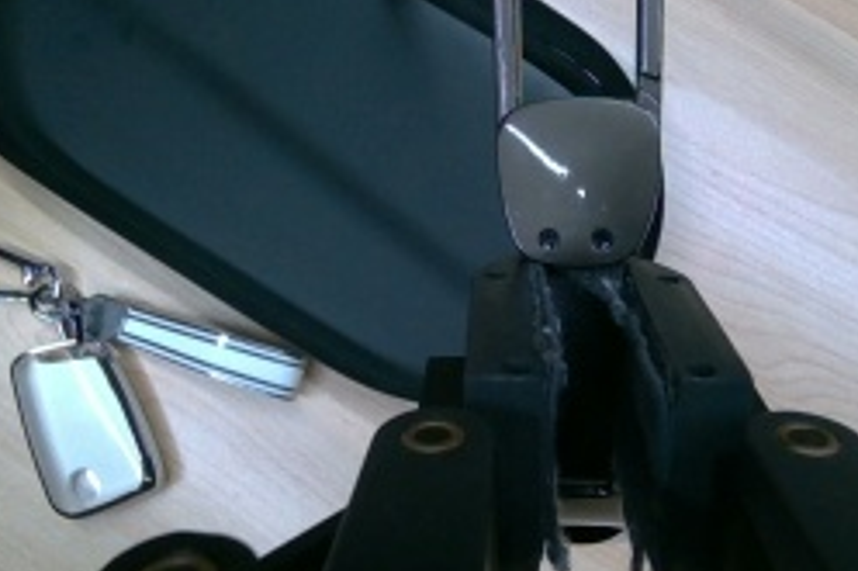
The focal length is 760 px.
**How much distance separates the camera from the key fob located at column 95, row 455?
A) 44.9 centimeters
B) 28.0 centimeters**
B) 28.0 centimeters

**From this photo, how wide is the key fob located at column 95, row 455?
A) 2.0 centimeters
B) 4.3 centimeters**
B) 4.3 centimeters

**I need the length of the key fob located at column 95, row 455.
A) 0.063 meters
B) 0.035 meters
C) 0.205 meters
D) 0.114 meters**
A) 0.063 meters

